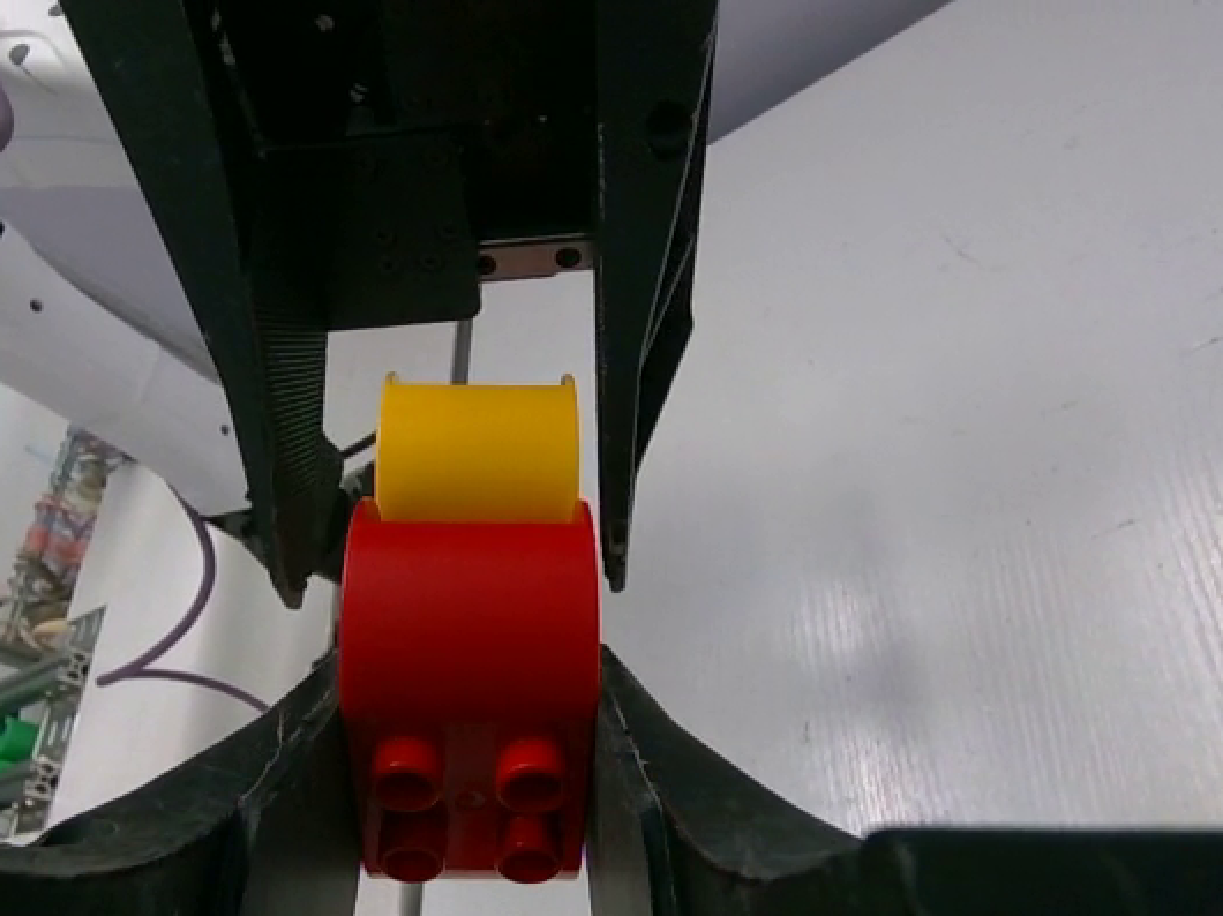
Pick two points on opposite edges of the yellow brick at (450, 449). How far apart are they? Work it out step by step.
Real span ≈ 3.0 cm
Endpoints: (377, 449), (578, 449)
Span in the image = 578 − 377 = 201 px
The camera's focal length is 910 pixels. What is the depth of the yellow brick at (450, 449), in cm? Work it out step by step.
Depth = focal length × real span / span in the image = 910 × 3.0 / 201 = 13.6 cm
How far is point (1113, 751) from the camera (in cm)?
33.5
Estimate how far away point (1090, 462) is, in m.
0.383
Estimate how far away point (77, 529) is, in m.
2.283
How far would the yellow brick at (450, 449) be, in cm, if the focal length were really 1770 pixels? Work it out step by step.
Depth = focal length × real span / span in the image = 1770 × 3.0 / 201 = 26.4 cm
